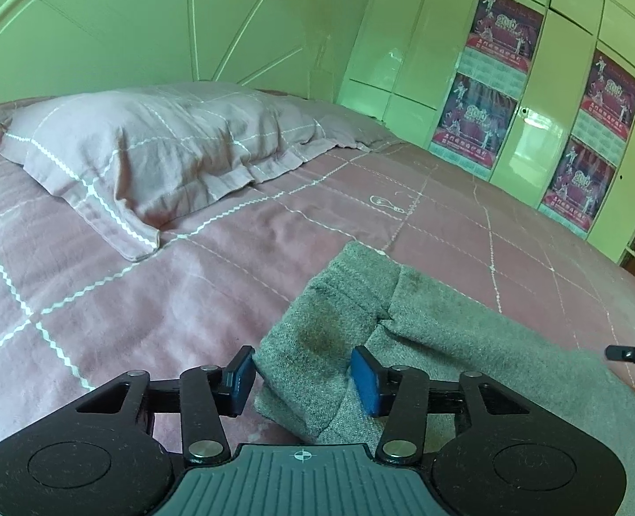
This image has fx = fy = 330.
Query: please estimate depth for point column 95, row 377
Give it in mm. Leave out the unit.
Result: 132
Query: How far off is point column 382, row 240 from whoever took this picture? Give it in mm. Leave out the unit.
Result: 386
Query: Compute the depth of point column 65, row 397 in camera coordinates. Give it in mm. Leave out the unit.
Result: 114
